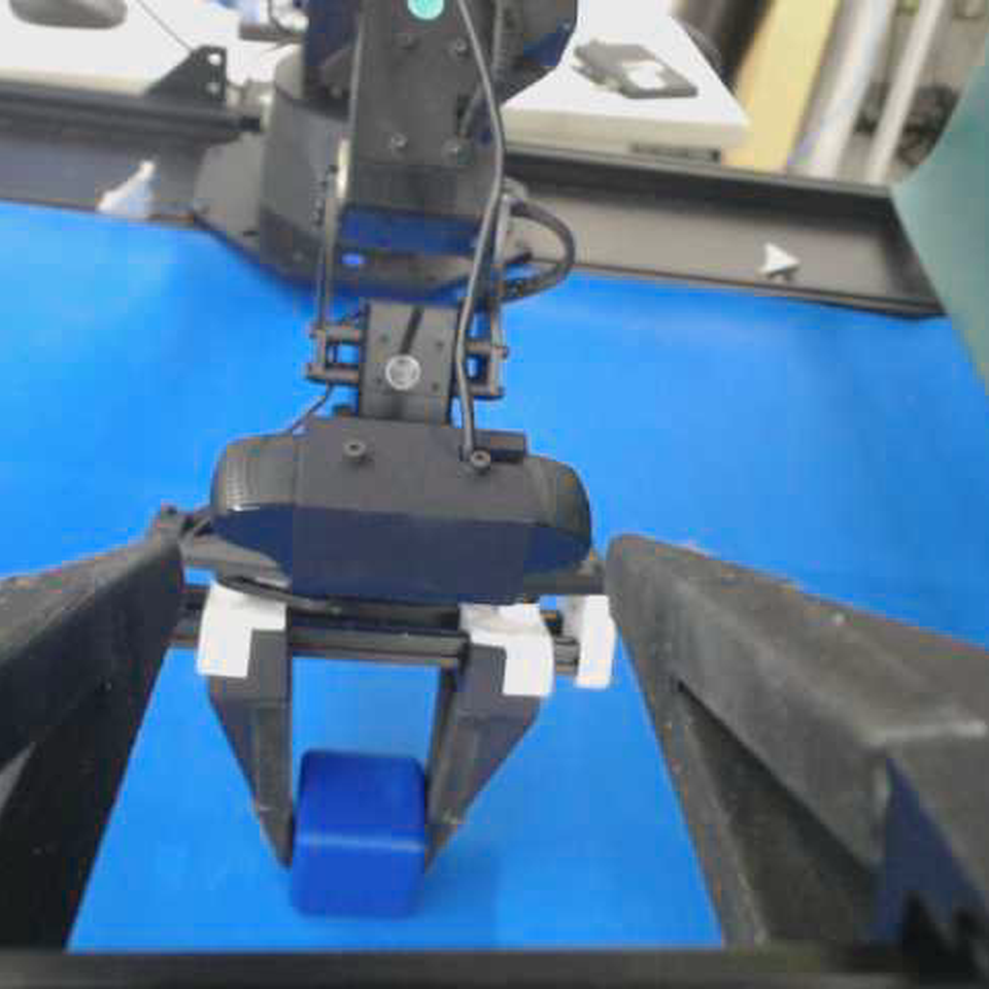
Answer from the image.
width of the block @ 359,835 in scene	4 centimetres.
